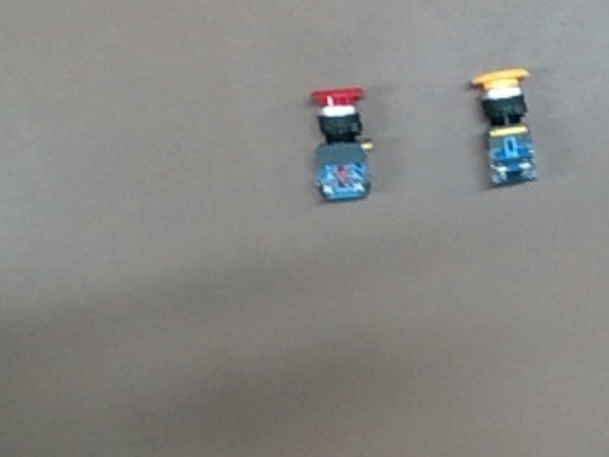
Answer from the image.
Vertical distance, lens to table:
588 mm.
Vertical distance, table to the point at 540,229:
0 mm.
